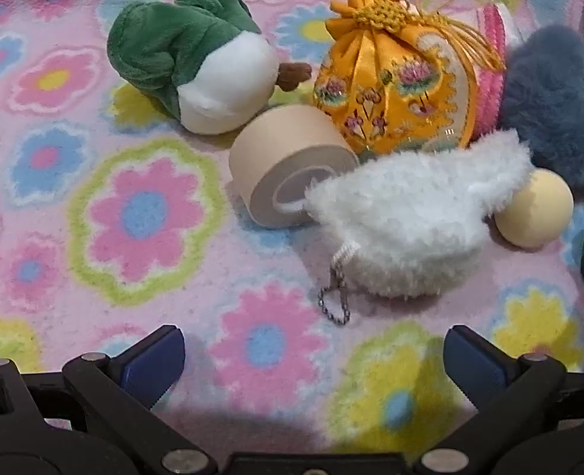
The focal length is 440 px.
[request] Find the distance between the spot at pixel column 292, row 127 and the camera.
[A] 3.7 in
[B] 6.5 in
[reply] [B]
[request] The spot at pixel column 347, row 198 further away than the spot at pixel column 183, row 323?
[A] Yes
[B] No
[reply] [B]
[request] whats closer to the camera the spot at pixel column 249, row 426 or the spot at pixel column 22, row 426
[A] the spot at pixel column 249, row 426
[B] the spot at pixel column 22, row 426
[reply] [B]
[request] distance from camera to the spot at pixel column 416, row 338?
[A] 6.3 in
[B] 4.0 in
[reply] [A]
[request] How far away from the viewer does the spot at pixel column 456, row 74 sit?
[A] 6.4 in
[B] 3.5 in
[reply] [A]
